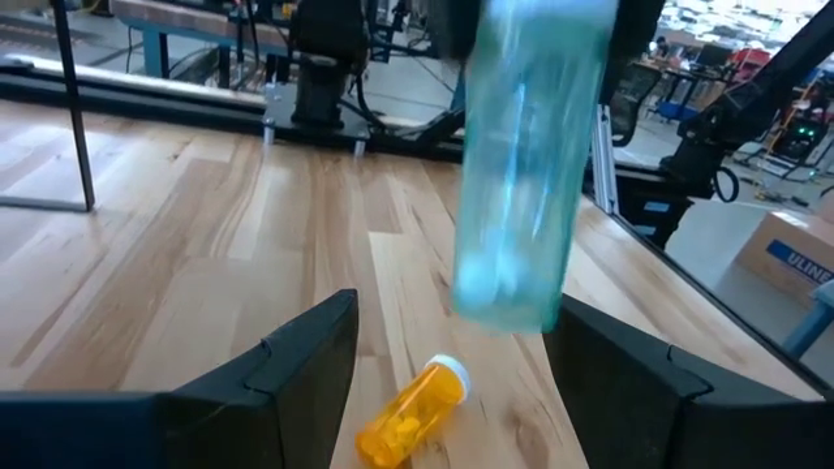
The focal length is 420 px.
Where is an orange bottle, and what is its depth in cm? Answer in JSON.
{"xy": [416, 416], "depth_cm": 20.5}
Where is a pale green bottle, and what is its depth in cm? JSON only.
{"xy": [523, 170], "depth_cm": 8.1}
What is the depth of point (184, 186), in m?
0.365
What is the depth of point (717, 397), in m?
0.058
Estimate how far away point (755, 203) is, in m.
3.973
